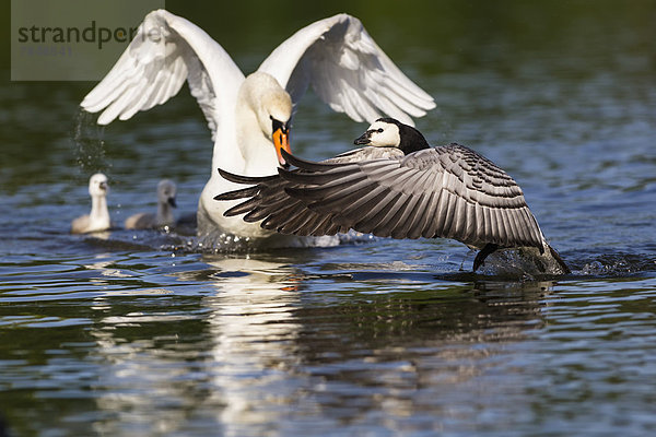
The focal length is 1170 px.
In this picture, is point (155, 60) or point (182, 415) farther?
point (155, 60)

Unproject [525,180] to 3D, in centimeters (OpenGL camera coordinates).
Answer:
(260, 50, -1545)

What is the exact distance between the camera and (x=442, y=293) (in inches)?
357

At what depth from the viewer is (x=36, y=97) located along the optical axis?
2477 centimetres

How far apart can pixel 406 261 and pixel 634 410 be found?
509 cm

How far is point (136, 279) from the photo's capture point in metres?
10.4

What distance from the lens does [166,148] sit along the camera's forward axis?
756 inches

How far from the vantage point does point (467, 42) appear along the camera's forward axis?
1195 inches

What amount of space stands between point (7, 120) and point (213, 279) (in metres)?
13.0

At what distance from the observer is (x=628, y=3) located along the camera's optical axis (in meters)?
38.0

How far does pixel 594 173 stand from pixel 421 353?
30.3 feet

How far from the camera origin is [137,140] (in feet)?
65.6

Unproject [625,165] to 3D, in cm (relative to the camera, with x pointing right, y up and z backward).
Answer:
(406, 72, -1595)

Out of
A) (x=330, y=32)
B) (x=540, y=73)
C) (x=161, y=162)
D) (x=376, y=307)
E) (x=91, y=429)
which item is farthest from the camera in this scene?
(x=540, y=73)

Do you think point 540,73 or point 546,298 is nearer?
point 546,298

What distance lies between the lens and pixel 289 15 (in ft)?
116

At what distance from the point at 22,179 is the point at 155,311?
29.0 feet

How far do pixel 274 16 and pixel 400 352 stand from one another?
95.8 ft

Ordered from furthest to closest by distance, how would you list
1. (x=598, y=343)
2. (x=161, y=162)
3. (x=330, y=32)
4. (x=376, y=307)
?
(x=161, y=162) → (x=330, y=32) → (x=376, y=307) → (x=598, y=343)

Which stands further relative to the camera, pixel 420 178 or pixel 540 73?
pixel 540 73

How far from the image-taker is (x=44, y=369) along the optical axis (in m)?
7.04

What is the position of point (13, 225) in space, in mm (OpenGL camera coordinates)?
(-3773, -85, -14055)

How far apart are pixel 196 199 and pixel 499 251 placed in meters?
7.11
